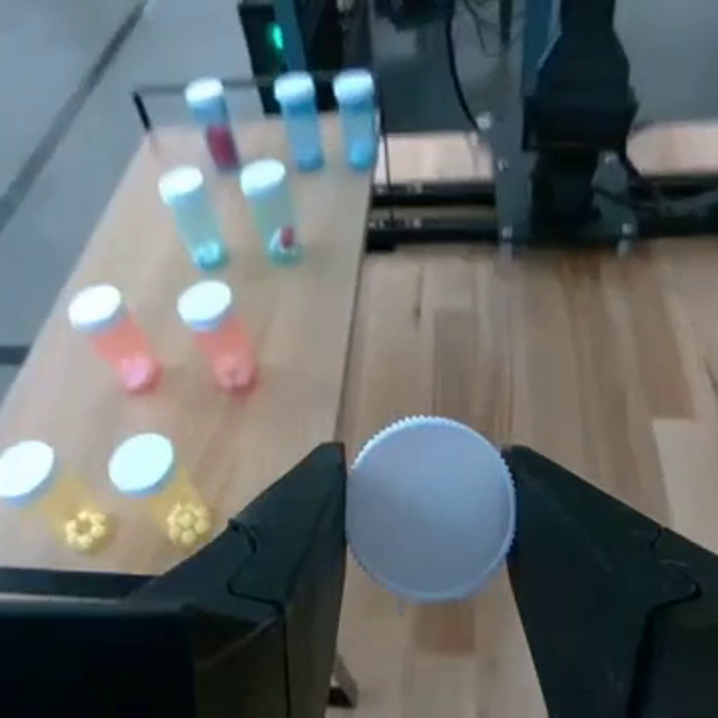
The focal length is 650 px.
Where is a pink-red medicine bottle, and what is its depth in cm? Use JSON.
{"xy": [102, 320], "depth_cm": 31.7}
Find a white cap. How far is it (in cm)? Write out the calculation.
Position in the image: (142, 459)
Opposite edges: (108, 463), (172, 463)
Span in the image = 172 - 108 = 64 px
Real span ≈ 2.6 cm
Distance = focal length * real span / span in the image = 650 * 2.6 / 64 = 26.4 cm
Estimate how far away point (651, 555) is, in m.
0.07
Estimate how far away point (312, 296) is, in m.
0.39
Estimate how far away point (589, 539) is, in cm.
7.3
